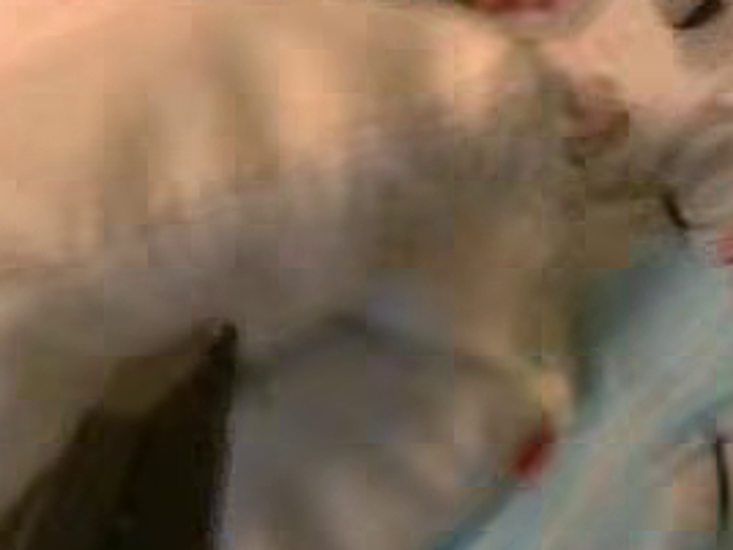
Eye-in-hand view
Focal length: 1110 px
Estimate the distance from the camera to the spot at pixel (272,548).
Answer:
173 mm
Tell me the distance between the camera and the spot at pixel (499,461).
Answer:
177 mm
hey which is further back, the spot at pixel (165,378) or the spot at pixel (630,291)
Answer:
the spot at pixel (630,291)
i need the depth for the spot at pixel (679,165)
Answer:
192 mm
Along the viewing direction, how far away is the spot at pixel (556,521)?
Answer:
166 mm
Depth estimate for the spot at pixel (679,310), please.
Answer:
175 mm
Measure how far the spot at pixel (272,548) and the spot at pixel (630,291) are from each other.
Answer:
70 mm
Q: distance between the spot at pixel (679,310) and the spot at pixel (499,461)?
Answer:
37 mm
